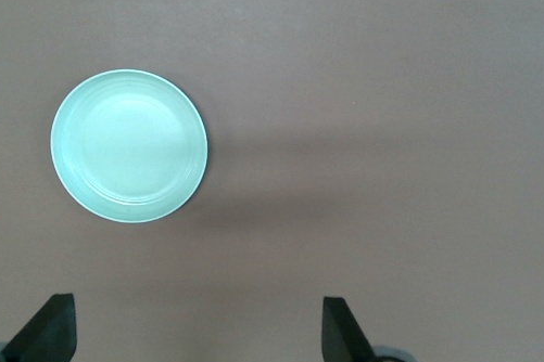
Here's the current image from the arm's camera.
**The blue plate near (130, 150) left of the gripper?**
yes

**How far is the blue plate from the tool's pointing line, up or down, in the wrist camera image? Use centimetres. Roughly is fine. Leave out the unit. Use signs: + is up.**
+2

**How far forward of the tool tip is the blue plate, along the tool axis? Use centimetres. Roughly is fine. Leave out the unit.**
40

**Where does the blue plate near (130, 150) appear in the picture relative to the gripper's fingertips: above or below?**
above

